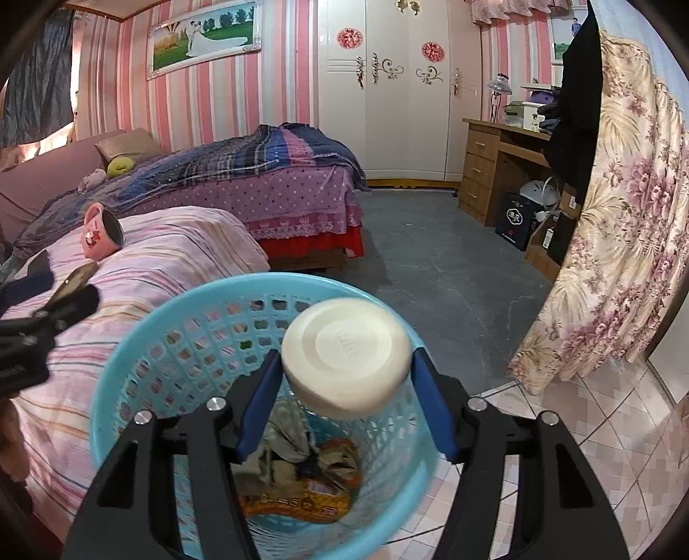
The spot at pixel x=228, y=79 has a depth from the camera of 191.5 centimeters.
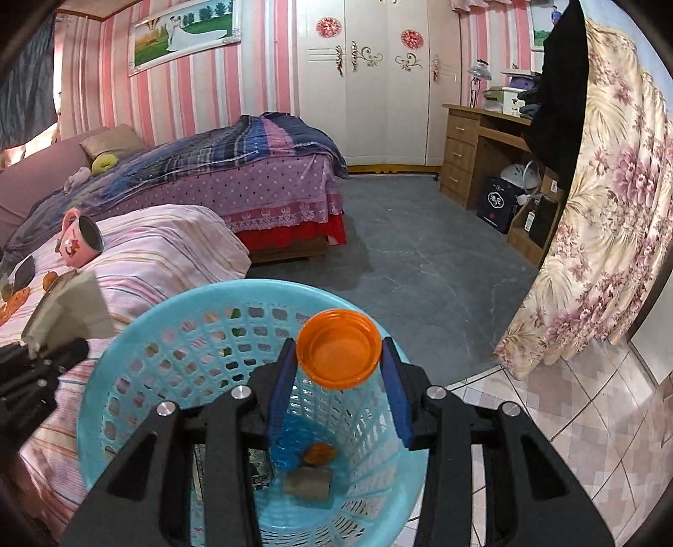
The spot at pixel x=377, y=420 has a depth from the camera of 18.4 centimeters.
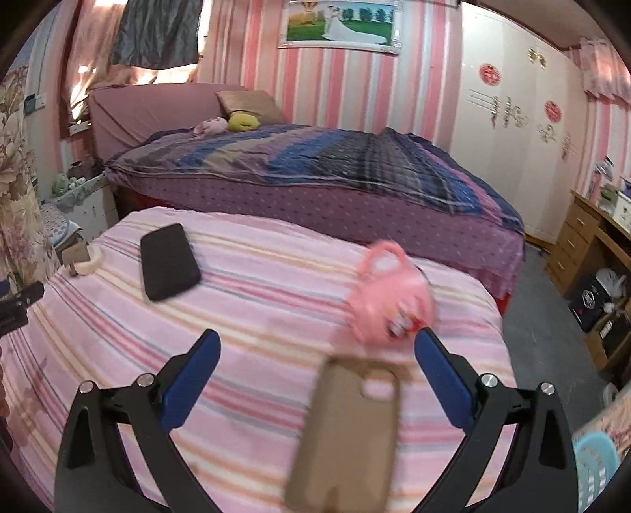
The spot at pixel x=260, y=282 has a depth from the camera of 29.0 centimeters.
